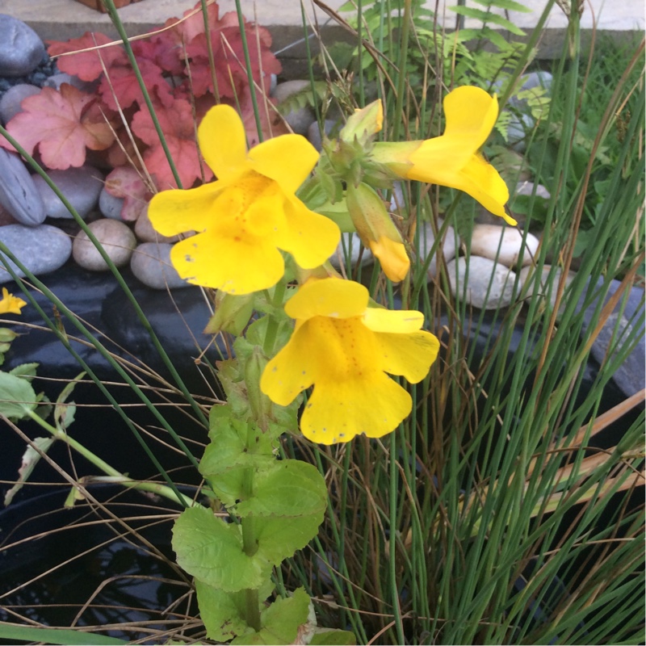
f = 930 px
Input: How much distance separates the camera from pixel x=355, y=385?
(1) 6.6 centimetres (2) 15.2 centimetres (3) 22.9 centimetres (4) 10.0 centimetres
Output: (3) 22.9 centimetres
Input: Is the distance from the camera to the yellow flower petal at x=230, y=262 greater than the distance to pixel x=234, y=458?
(1) No (2) Yes
Output: (1) No
Input: I need to know: is the yellow flower at x=244, y=210 over 50 centimetres from the camera?
(1) No (2) Yes
Output: (1) No
Input: Depth of pixel x=379, y=412 from the viewer?
(1) 6.0 centimetres (2) 11.7 centimetres (3) 22.8 centimetres (4) 44.4 centimetres
Output: (3) 22.8 centimetres
